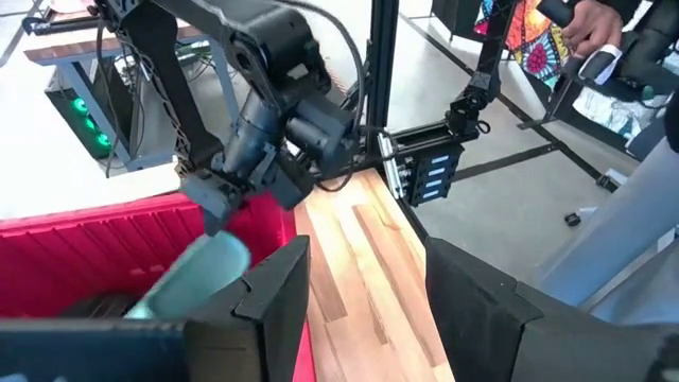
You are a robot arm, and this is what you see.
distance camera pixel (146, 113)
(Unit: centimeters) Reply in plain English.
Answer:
217.6 centimeters or so.
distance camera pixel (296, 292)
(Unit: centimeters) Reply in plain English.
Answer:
8.4 centimeters or so.
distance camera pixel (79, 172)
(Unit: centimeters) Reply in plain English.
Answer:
197.8 centimeters or so.
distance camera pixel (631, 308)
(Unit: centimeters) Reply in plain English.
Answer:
94.1 centimeters or so.
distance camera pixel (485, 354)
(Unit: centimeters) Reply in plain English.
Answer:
7.0 centimeters or so.
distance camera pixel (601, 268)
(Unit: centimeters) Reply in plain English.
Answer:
106.4 centimeters or so.
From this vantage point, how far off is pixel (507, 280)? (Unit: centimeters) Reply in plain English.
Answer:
Somewhere near 7.5 centimeters.
